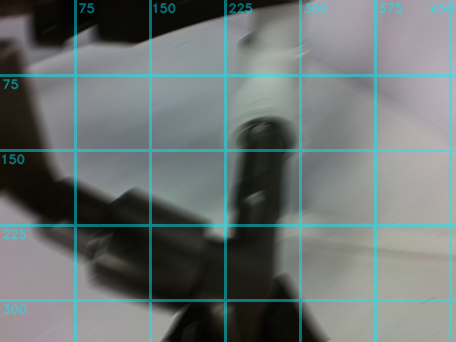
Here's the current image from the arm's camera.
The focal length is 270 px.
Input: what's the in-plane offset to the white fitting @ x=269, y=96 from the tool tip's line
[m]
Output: 0.011 to the right and 0.056 up
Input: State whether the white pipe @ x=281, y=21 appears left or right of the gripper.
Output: right
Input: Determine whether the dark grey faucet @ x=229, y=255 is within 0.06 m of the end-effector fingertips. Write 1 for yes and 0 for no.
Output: 1
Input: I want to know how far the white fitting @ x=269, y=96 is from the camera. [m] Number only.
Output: 0.120
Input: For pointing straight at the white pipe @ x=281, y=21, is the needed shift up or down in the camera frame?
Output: up
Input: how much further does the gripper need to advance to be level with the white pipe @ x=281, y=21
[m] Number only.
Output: 0.063
